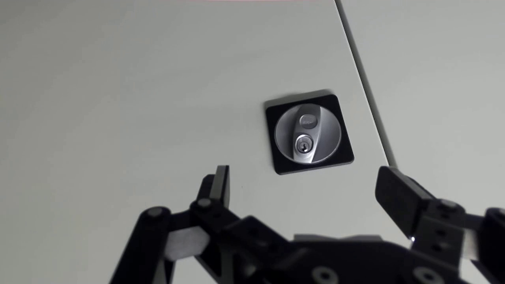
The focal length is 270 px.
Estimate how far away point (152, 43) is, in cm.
41.1
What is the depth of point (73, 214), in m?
0.334
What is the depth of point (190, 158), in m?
0.333
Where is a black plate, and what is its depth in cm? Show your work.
Pixel: (344, 153)
Endpoints: (269, 138), (345, 125)
Apparent size = √((345 - 269)² + (138 - 125)²) = 77 px
Physical size ≈ 8.8 cm
Depth = focal length × physical size / apparent size = 270 × 8.8 / 77 = 30.9 cm
